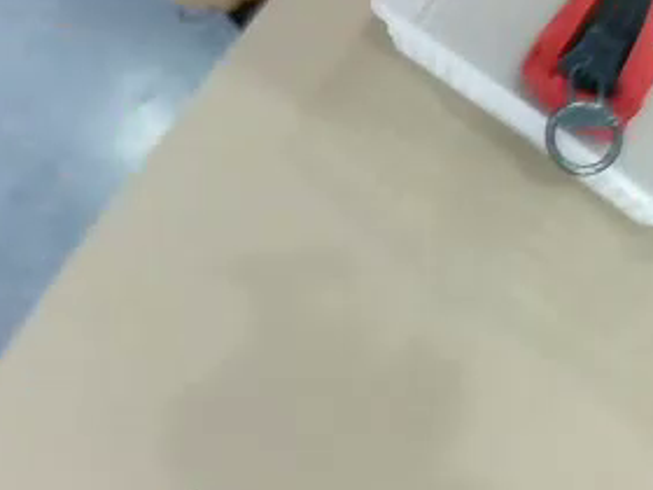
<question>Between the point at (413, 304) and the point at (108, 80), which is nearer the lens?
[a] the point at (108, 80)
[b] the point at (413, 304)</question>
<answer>b</answer>
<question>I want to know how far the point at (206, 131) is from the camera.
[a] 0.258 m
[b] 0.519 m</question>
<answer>b</answer>
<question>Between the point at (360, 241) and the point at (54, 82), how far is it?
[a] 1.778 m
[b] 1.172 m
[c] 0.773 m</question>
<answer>b</answer>
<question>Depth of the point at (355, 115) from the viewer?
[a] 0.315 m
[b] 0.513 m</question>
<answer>b</answer>
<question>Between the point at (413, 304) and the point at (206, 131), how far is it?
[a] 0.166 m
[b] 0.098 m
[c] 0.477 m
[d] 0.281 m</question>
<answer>a</answer>
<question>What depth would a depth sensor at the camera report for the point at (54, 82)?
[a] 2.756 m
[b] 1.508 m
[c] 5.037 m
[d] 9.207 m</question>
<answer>b</answer>
